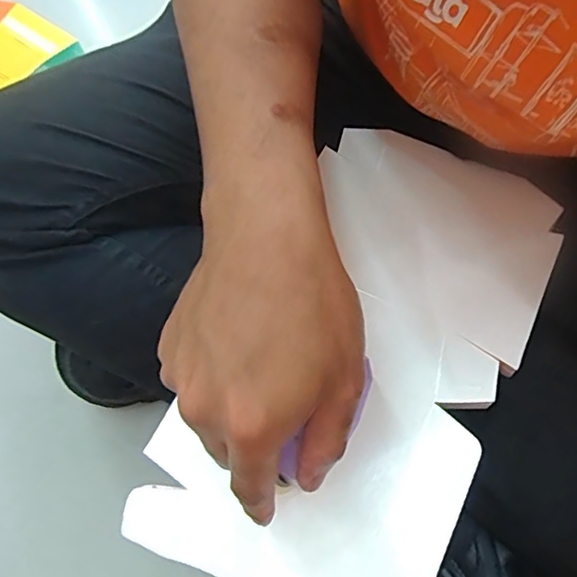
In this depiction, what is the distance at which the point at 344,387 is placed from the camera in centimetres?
21.7

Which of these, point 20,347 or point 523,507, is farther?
point 20,347

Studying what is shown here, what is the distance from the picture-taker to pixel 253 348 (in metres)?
0.209

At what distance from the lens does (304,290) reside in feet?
0.698

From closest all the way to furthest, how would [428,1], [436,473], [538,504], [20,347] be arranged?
[428,1]
[436,473]
[538,504]
[20,347]

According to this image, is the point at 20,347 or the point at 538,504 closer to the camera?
the point at 538,504

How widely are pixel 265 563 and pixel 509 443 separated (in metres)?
0.200

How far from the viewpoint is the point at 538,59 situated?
0.264m

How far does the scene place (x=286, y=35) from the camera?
274 millimetres

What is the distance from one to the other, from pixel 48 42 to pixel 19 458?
522 millimetres

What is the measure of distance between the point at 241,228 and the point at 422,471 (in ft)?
0.602

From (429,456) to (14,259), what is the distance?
27.3cm

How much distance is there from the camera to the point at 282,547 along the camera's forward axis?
11.69 inches

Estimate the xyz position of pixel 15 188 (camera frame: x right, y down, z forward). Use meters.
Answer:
(-0.162, -0.060, 0.331)

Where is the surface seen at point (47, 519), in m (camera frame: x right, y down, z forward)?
(-0.214, 0.206, 0.497)

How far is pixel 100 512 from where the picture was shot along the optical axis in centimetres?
49.8

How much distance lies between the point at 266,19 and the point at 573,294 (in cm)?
29.1

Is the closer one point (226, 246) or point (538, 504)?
point (226, 246)

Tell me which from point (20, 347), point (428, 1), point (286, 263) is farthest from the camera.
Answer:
point (20, 347)

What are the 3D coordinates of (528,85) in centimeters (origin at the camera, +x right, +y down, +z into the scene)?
(12.9, -10.9, 27.4)

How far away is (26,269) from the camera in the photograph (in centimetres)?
33.5

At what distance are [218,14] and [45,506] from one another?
1.461ft

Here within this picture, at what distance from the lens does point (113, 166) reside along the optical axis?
0.347 meters
